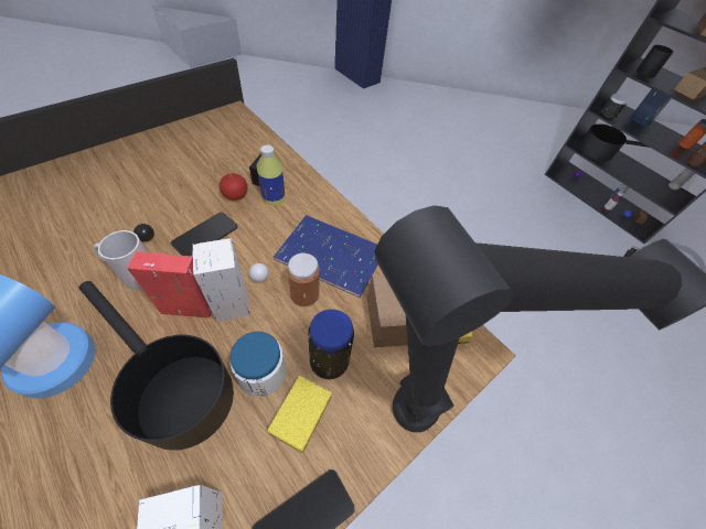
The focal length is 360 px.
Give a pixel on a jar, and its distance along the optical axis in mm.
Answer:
(258, 364), 593 mm

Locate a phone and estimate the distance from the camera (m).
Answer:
(204, 233), 0.869 m

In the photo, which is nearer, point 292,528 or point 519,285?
point 519,285

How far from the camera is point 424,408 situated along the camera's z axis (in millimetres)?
561

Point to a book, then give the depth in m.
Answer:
(332, 254), 0.857 m

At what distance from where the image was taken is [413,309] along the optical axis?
0.22 meters

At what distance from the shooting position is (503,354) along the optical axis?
2.466ft

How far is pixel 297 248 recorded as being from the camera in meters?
0.86

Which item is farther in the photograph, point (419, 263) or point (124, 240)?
point (124, 240)

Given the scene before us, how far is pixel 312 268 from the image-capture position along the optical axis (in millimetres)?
698

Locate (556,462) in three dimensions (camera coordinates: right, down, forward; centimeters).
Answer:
(75.0, 72.9, 131.6)

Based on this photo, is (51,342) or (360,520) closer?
(51,342)

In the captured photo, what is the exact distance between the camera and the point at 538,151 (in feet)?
8.08

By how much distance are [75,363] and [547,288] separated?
759 mm

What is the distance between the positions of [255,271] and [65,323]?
36.2 centimetres

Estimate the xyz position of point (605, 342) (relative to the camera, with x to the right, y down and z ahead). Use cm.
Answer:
(114.8, 35.4, 162.7)

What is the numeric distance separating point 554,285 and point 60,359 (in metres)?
0.78

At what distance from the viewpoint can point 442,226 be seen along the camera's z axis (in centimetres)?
22.4

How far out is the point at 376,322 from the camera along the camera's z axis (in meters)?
0.69

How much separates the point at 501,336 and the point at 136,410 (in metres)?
1.43
